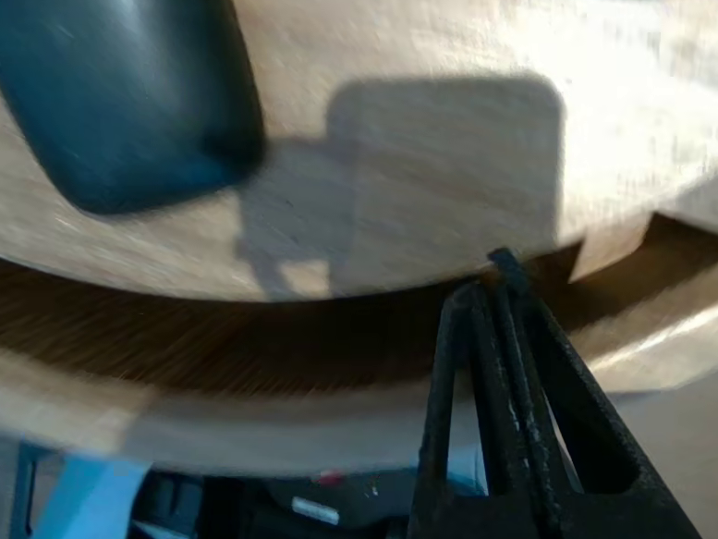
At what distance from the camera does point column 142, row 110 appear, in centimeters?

12 cm.

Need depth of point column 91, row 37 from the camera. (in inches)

5 in.

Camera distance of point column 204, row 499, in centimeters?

59 cm.

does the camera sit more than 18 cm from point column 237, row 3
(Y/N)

N.

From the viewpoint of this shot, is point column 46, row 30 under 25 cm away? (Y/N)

Y.

